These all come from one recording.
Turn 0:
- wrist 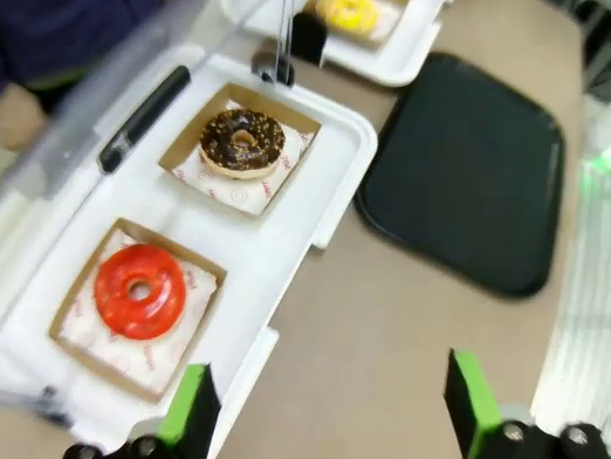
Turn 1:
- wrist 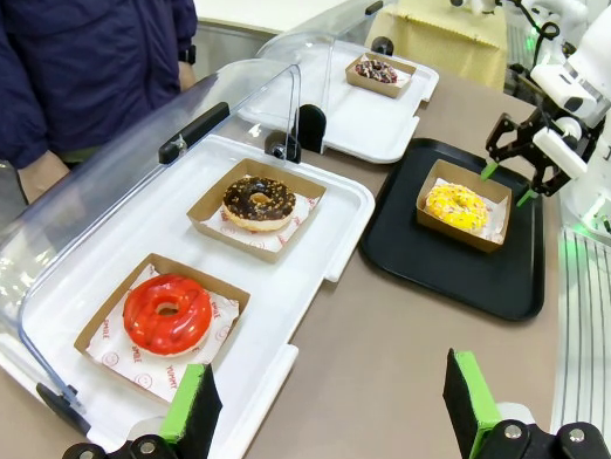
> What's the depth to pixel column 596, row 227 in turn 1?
~839 millimetres.
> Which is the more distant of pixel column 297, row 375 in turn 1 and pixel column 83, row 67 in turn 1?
Pixel column 83, row 67 in turn 1.
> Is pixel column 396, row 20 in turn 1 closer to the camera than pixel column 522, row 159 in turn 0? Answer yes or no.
No.
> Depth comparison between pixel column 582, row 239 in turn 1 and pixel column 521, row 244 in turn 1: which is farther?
Pixel column 582, row 239 in turn 1.
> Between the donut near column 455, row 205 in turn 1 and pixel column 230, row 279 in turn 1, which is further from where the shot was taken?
The donut near column 455, row 205 in turn 1.
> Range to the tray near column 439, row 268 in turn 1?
~534 millimetres.
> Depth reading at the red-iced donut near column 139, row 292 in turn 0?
~375 millimetres.
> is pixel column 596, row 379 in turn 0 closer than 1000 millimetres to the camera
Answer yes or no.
Yes.
